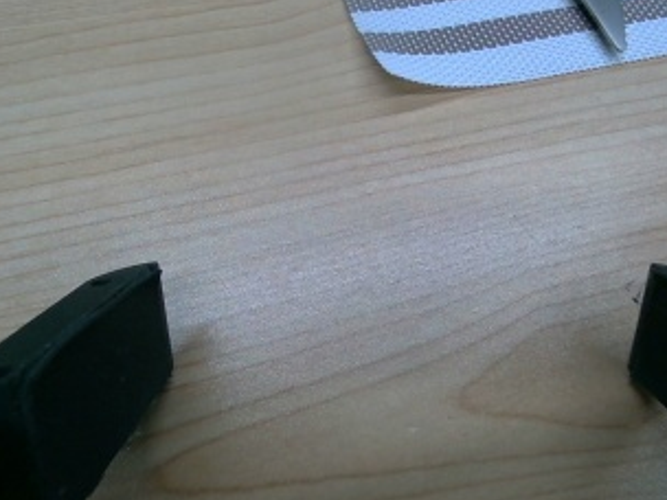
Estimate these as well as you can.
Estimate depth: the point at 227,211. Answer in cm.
11.5 centimeters or so.

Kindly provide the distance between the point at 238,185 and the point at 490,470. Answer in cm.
I'd say 8.3 centimeters.

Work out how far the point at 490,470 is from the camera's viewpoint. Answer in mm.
Roughly 87 millimeters.

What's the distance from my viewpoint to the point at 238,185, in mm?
The point at 238,185 sits about 118 millimeters away.

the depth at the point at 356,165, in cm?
Around 11.9 centimeters.

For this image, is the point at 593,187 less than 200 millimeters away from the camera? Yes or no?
yes

